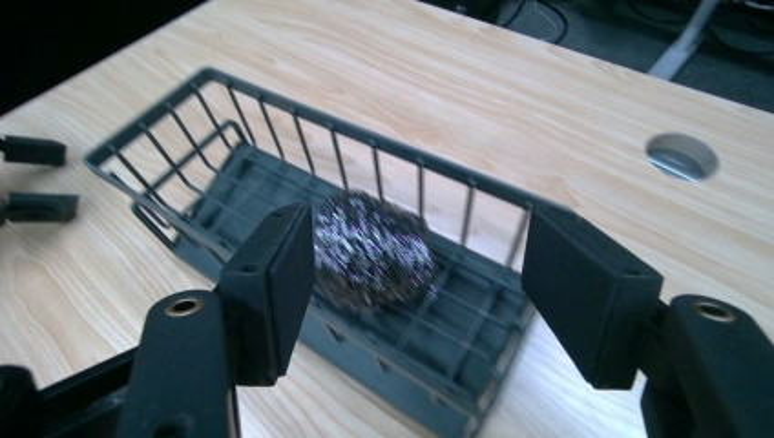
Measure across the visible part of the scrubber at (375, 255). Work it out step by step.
Actual size ≈ 5.3 cm
Edge pixels: (375, 198), (375, 312)
Apparent size = 312 − 198 = 114 px
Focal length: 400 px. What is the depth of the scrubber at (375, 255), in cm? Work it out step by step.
Distance from the camera = focal length × actual size ÷ apparent size = 400 × 5.3 ÷ 114 = 18.6 cm
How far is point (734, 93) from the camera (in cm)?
129.0
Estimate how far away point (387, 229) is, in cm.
17.6
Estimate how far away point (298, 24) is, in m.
0.46
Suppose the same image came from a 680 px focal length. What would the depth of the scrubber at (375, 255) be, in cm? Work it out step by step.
Distance from the camera = focal length × actual size ÷ apparent size = 680 × 5.3 ÷ 114 = 31.6 cm
